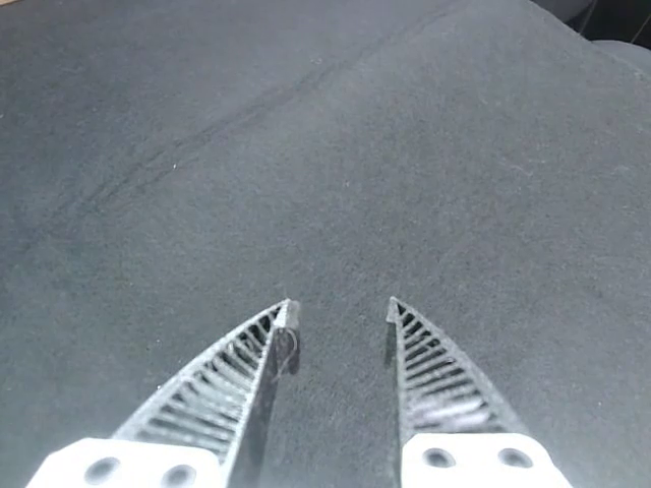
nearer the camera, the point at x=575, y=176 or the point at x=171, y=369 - the point at x=171, y=369
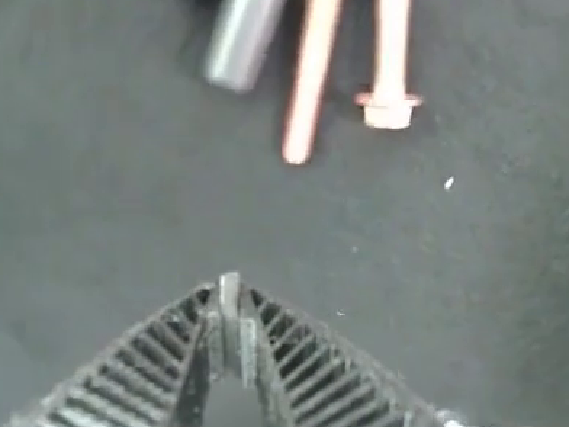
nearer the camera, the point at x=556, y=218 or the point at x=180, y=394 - the point at x=180, y=394
